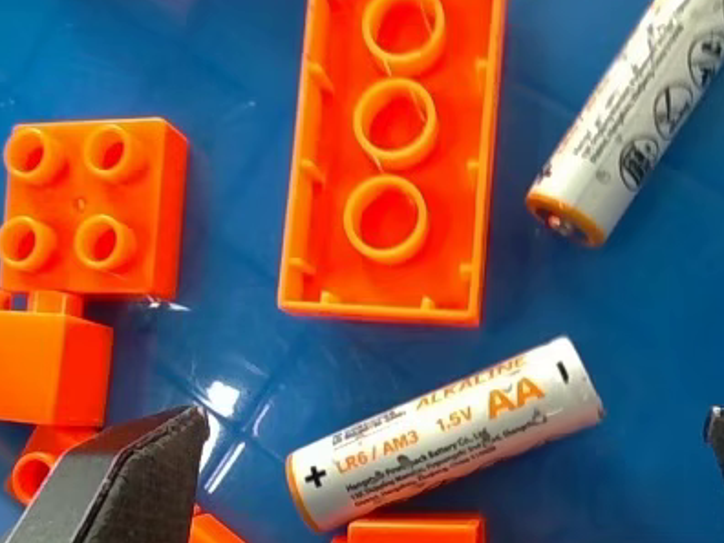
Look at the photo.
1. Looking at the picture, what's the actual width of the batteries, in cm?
That'd be about 1.4 cm.
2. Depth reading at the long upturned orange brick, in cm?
Close to 11.9 cm.
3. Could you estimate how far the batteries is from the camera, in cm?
11.4 cm.
